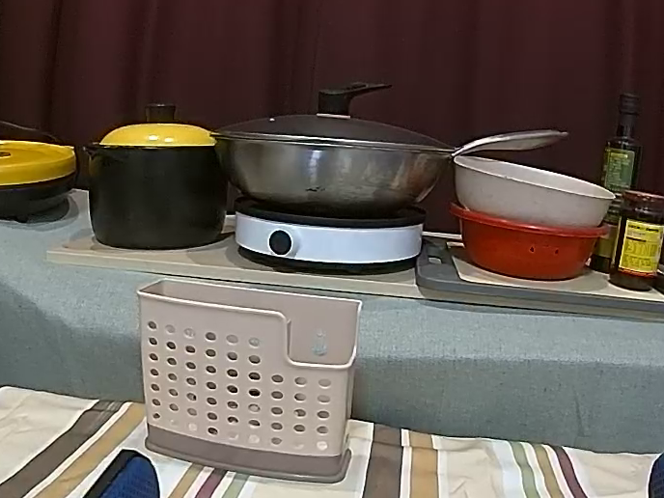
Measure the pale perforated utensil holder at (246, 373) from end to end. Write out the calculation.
Actual size ~ 16.1 cm
Opposite edges: (236, 471), (250, 287)
Size in the image = sqrt((250 - 236)**2 + (471 - 287)**2) = 185 px
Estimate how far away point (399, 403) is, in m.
0.635
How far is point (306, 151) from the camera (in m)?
0.653
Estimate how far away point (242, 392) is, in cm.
46.6
